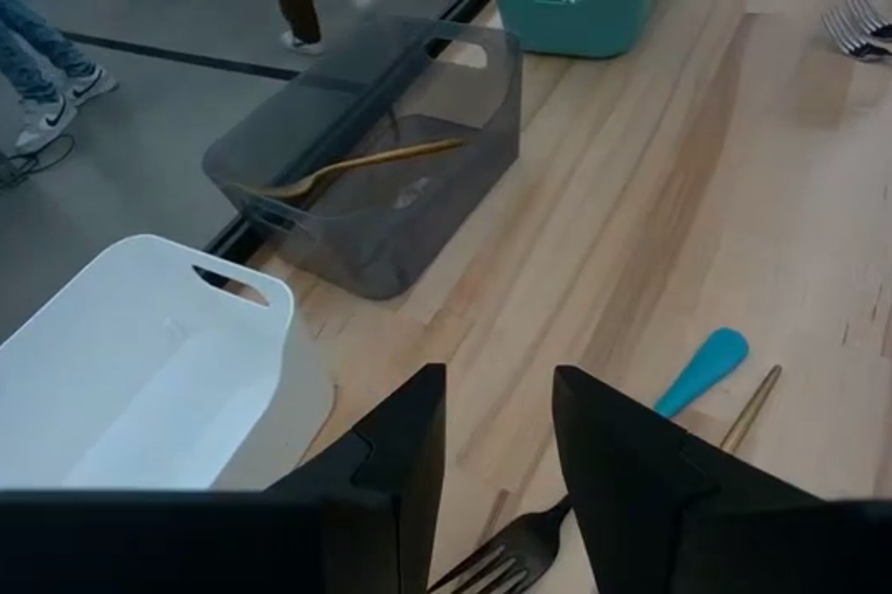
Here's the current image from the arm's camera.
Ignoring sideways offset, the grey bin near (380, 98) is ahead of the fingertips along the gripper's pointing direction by 38.8 centimeters.
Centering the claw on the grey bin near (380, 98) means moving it 7.9 centimeters to the left and 6.3 centimeters up.
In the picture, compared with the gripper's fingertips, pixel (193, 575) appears lower.
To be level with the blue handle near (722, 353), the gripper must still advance 15.6 centimeters.
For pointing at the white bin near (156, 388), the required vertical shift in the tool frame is down.
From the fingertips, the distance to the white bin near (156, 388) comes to 29.5 centimeters.
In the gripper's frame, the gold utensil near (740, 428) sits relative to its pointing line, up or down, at 8.9 centimeters down.
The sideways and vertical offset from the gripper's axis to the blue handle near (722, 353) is 12.7 centimeters to the right and 6.5 centimeters down.
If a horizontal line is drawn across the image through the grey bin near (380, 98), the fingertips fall below it.
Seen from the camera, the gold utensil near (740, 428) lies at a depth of 25.5 centimeters.
